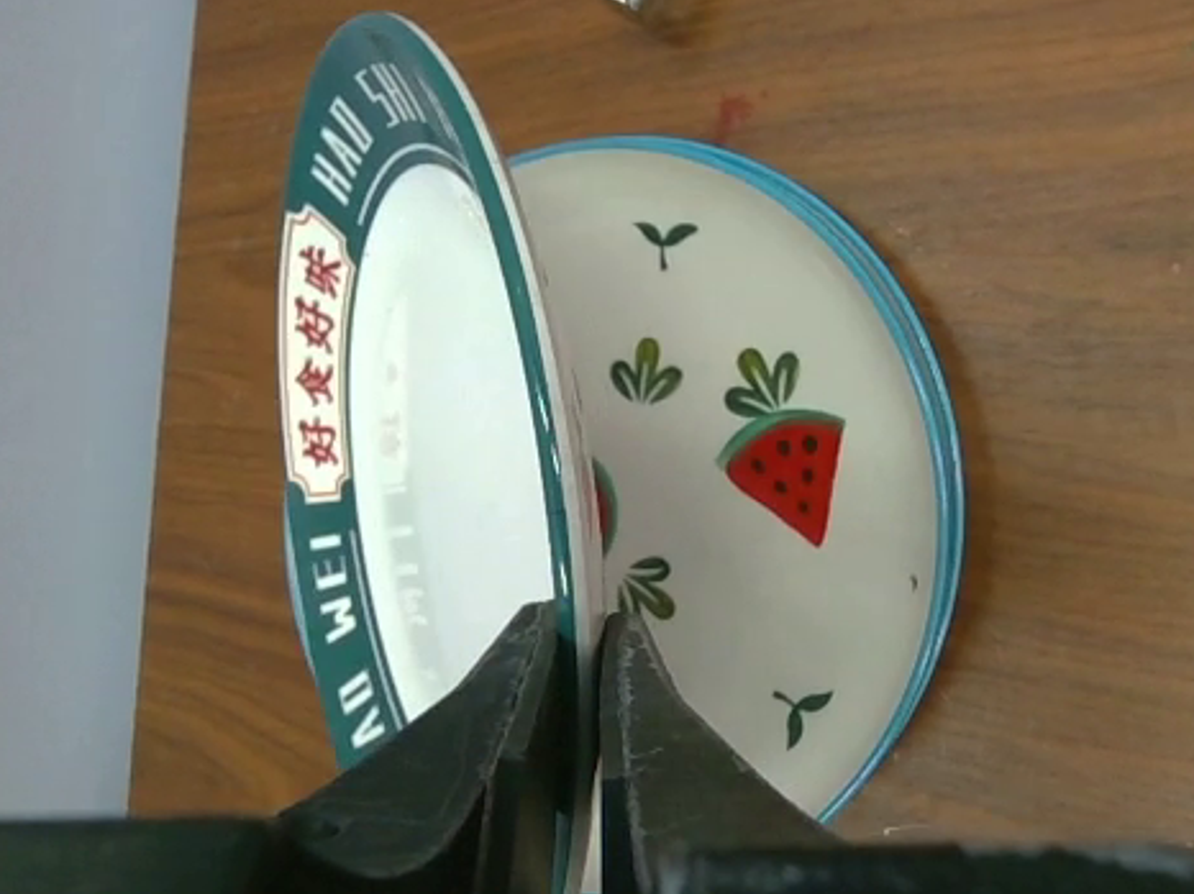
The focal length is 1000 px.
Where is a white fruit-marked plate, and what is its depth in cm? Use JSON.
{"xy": [767, 411], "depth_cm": 25.6}
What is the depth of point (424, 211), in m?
0.20
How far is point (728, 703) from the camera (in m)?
0.26
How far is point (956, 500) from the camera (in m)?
0.23
